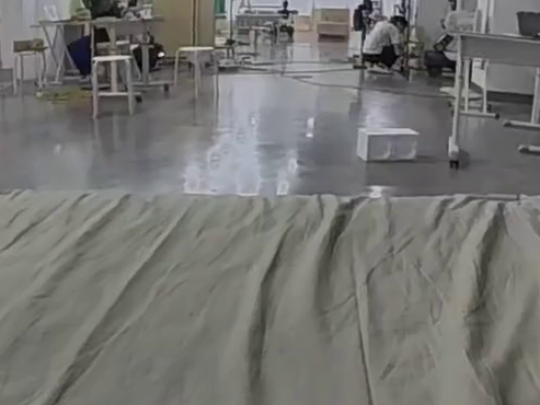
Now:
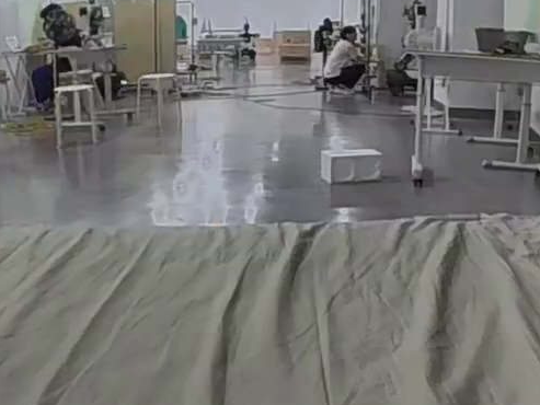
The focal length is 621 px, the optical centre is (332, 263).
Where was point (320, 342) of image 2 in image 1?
[358, 313]
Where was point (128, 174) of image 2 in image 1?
[163, 145]
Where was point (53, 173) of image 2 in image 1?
[87, 142]
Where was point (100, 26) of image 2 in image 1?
out of view
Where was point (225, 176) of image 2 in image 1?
[259, 151]
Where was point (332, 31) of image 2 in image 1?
[371, 10]
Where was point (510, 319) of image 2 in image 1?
out of view
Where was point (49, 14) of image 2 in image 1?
out of view
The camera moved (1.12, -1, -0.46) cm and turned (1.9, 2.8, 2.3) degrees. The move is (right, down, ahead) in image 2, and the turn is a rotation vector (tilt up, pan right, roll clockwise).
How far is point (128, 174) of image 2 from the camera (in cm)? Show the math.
Same point in image 1: (163, 145)
Lens distortion: too large to triangulate
Depth by eye ~ 373.7 cm
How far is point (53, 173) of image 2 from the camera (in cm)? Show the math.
Same point in image 1: (87, 142)
Lens distortion: too large to triangulate
Depth by eye ~ 377.9 cm
